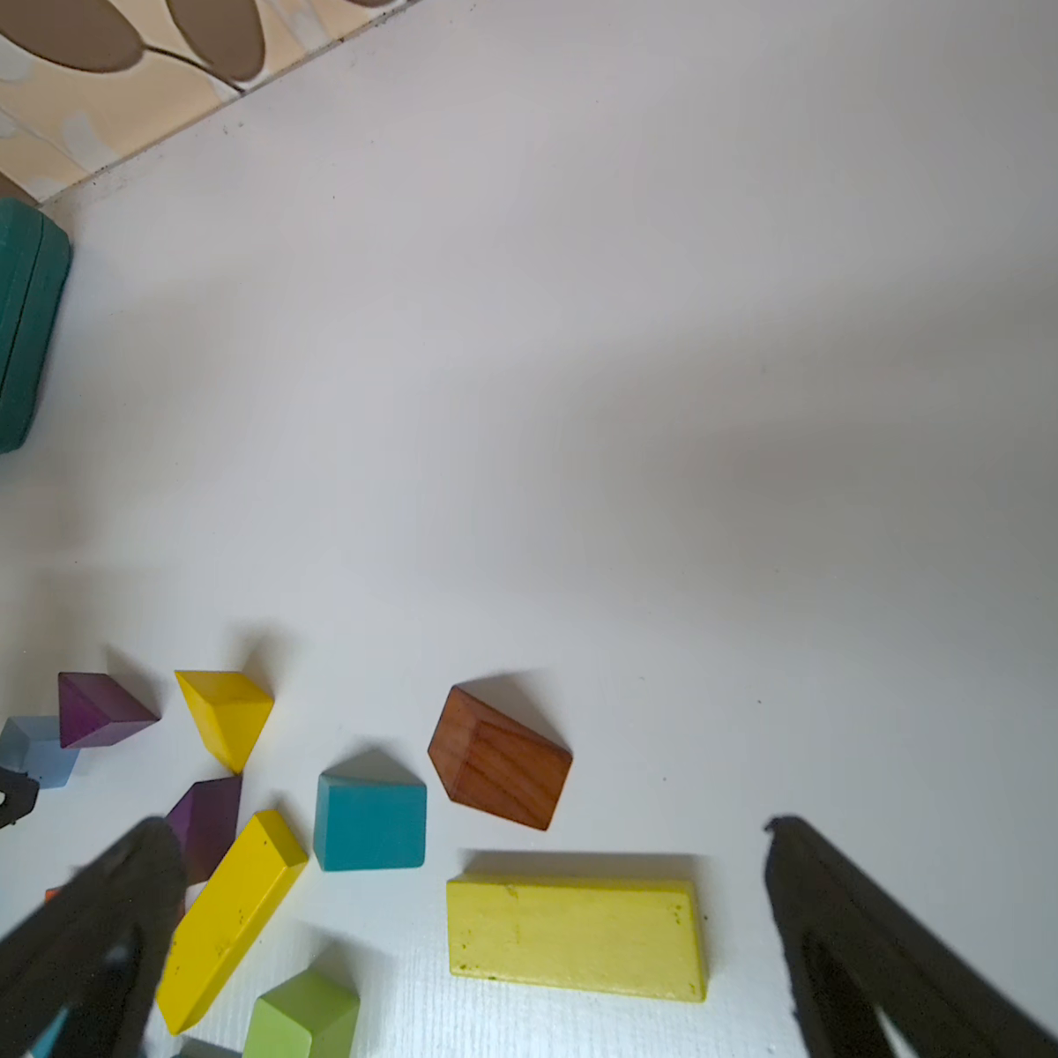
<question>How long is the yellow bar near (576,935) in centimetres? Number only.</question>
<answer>8.7</answer>
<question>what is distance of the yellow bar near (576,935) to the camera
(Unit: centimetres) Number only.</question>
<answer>20.3</answer>
